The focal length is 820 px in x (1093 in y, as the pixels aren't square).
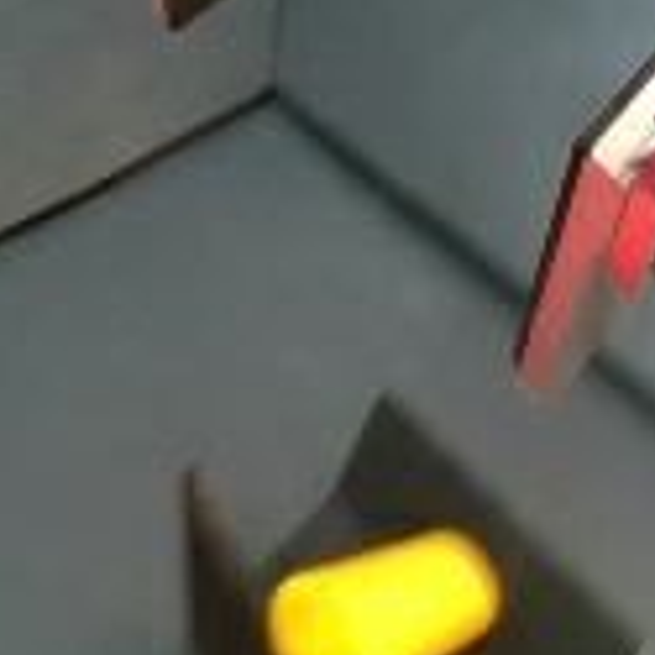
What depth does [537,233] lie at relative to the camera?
1.417ft

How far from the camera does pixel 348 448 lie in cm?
37.0

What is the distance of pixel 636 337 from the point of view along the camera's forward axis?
15.81 inches

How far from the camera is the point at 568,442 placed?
1.260 feet

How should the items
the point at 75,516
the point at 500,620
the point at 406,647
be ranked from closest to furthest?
the point at 406,647, the point at 500,620, the point at 75,516

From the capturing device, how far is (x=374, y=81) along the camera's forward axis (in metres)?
0.49

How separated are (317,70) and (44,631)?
1.011 ft

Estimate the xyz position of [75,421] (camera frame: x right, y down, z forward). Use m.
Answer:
(-0.112, 0.031, 0.363)

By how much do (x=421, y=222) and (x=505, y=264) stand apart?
2.20 inches

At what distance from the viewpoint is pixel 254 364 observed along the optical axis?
0.39 metres

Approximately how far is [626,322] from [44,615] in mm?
284

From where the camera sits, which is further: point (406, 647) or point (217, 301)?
point (217, 301)

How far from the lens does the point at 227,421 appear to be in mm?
373

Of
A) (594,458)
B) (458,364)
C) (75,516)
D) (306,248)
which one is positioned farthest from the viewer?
(306,248)

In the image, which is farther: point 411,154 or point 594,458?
point 411,154

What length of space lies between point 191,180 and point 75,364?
126 mm

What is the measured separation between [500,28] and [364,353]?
166 millimetres

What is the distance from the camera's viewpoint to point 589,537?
35.3 centimetres

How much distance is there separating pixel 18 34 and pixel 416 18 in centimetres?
22.5

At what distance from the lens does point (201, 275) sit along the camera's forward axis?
1.405ft

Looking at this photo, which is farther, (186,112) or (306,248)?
(186,112)

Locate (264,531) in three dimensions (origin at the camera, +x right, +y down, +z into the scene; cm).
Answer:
(-2.6, 6.3, 33.9)

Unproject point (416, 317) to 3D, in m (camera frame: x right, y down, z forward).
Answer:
(0.046, -0.004, 0.424)
